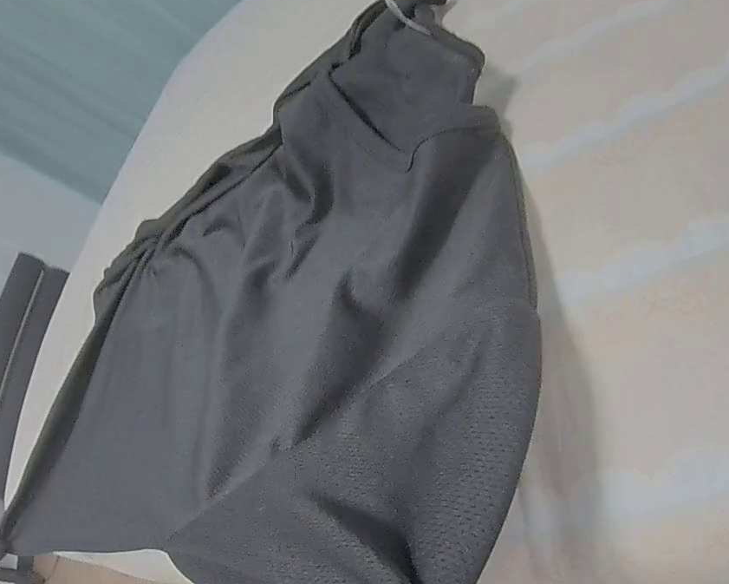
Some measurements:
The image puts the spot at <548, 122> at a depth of 20.6 cm.
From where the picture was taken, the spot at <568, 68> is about 21.6 cm away.
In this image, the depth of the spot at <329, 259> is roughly 25.6 cm.
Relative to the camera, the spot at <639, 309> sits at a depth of 13.6 cm.
